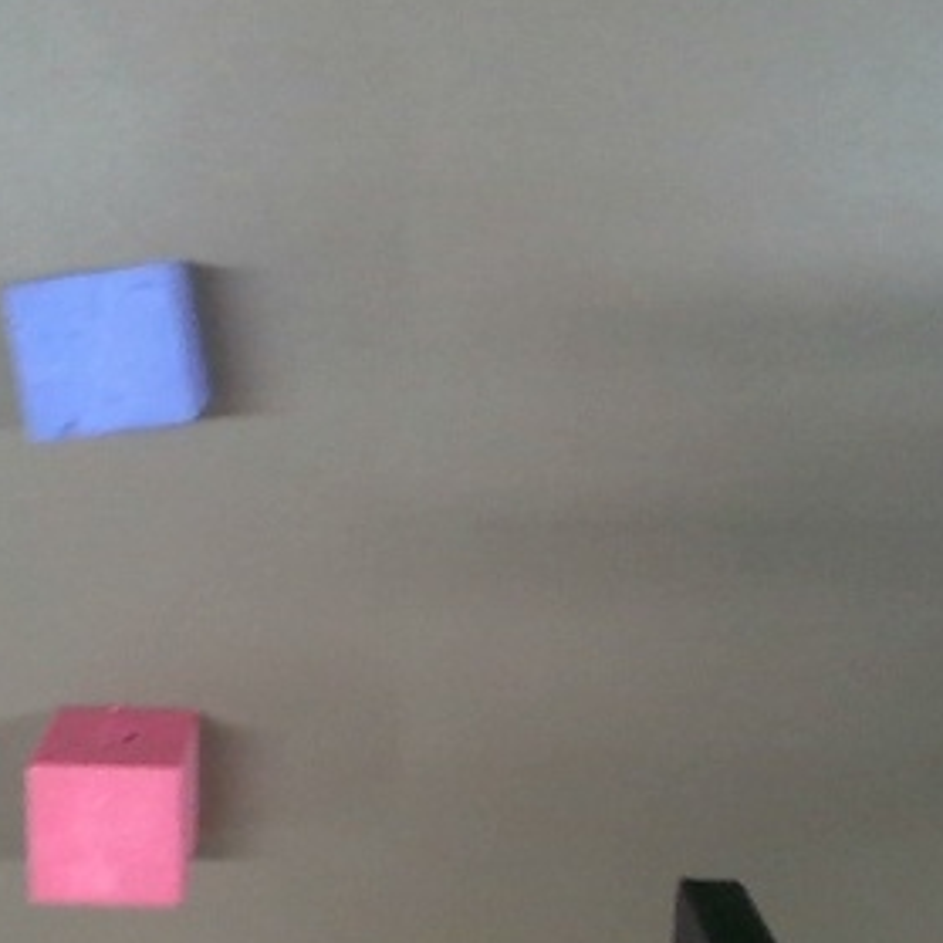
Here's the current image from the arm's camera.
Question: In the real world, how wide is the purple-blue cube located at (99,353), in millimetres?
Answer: 69 mm wide.

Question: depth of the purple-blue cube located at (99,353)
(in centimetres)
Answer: About 48.0 cm.

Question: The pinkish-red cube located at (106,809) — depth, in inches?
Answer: Roughly 20.2 in.

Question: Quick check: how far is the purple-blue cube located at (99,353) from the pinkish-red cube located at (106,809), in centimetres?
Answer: Somewhere around 18.0 cm.

